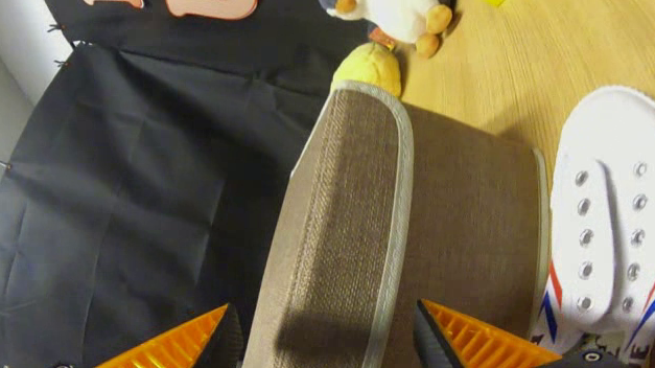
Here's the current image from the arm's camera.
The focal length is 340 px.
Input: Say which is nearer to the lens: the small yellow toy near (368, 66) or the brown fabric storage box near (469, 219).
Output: brown fabric storage box
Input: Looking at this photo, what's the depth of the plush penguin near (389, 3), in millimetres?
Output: 431
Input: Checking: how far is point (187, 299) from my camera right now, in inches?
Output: 40.8
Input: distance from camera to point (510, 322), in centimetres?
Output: 16.9
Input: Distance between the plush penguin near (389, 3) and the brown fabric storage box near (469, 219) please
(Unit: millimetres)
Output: 409
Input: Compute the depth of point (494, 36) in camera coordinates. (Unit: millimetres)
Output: 327
